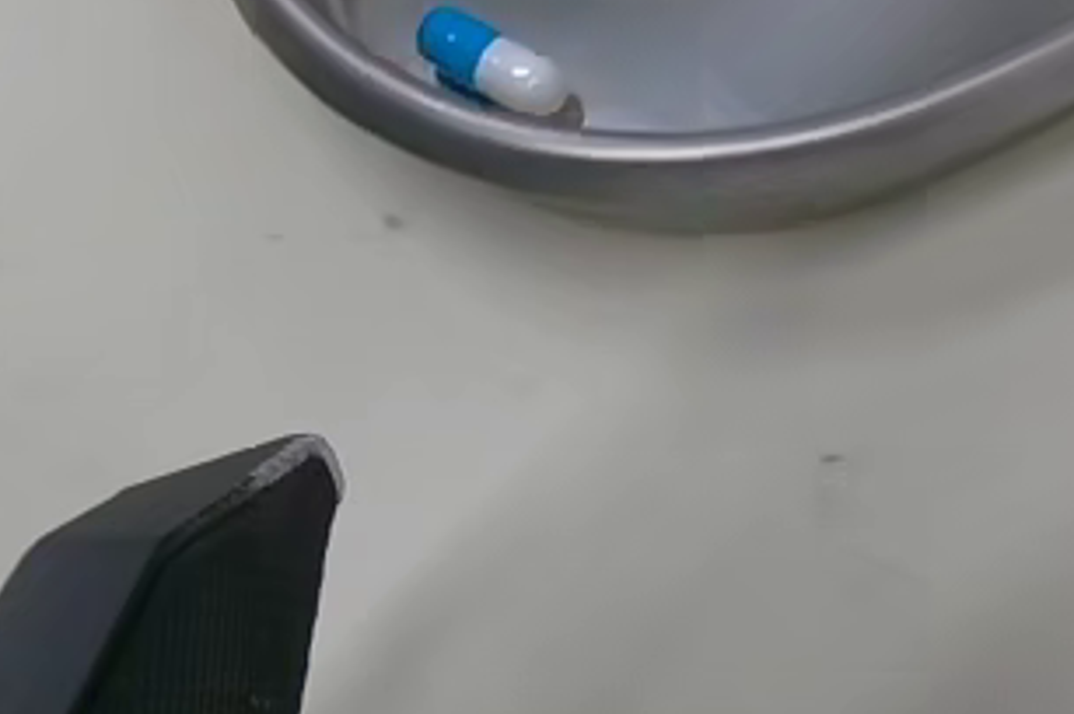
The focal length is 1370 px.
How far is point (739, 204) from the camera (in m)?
0.136
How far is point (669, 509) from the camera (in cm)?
14.7
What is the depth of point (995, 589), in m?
0.137
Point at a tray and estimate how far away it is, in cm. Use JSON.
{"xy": [809, 15], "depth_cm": 16.6}
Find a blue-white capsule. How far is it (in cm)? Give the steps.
Pixel: (474, 57)
Edge pixels: (420, 28), (564, 100)
Apparent span = √((564 - 420)² + (100 - 28)²) = 161 px
Real span ≈ 2.0 cm
Depth = focal length · real span / apparent span = 1370 · 2.0 / 161 = 17.0 cm
